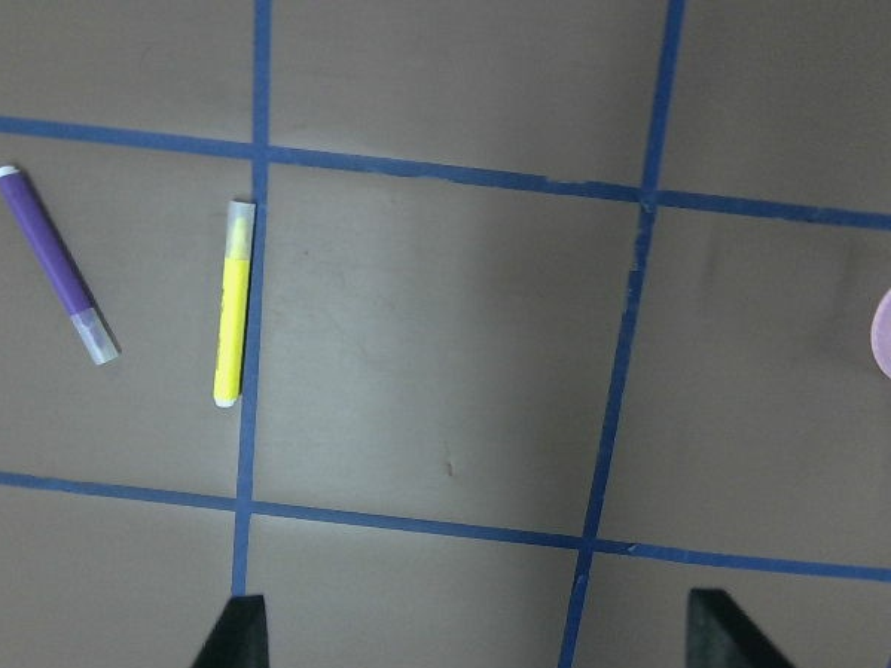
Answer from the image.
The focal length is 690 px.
| the purple pen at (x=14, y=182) vertical displacement from fingertip boresight, wrist camera | up: 14 cm |
| fingers to the purple pen forward along the gripper's axis | 27 cm |
